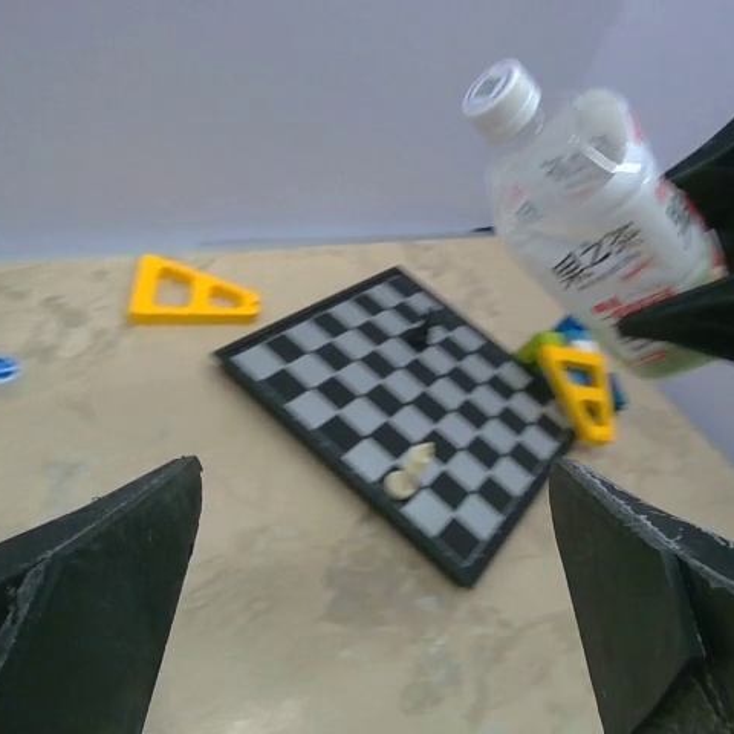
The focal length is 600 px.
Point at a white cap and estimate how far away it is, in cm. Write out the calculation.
Location: (499, 106)
Endpoints: (475, 127), (528, 74)
Size in the image = √((528 - 475)² + (127 - 74)²) = 75 px
Actual size ≈ 3.1 cm
Depth = focal length · actual size / size in the image = 600 · 3.1 / 75 = 24.8 cm
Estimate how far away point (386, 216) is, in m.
0.87
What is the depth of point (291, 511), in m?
0.50
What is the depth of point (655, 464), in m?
0.74
